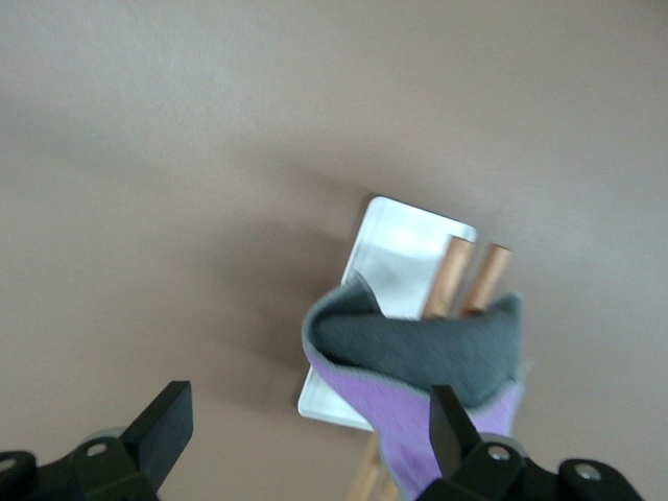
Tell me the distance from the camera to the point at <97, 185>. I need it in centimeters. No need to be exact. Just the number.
34

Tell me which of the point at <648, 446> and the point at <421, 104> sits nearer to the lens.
point at <421, 104>

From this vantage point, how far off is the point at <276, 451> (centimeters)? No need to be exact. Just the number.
44

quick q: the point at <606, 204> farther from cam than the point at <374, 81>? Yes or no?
yes

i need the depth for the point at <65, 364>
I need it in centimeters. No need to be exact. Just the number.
39

